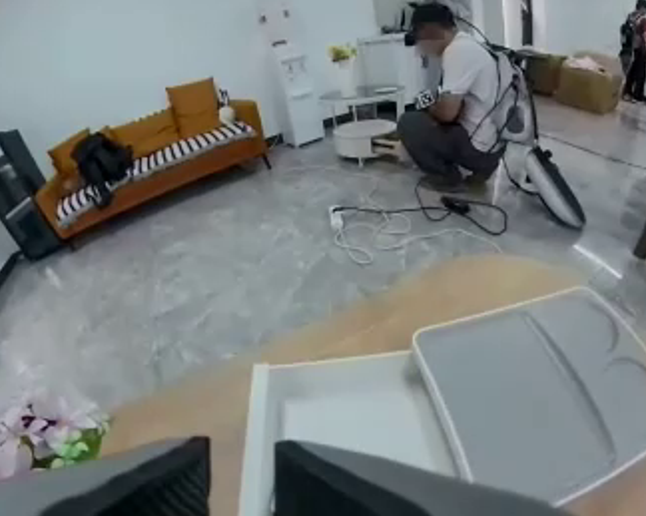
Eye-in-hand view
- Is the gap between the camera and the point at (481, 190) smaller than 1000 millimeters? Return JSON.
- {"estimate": false}
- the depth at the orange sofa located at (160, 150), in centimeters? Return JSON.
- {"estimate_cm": 209.4}
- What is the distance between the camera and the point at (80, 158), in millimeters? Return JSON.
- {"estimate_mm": 1598}
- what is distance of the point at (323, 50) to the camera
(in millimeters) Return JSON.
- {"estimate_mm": 2753}
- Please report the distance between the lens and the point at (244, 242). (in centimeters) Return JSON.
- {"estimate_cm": 156.9}
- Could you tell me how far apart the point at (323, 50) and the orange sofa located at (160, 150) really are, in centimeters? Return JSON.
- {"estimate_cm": 187.6}
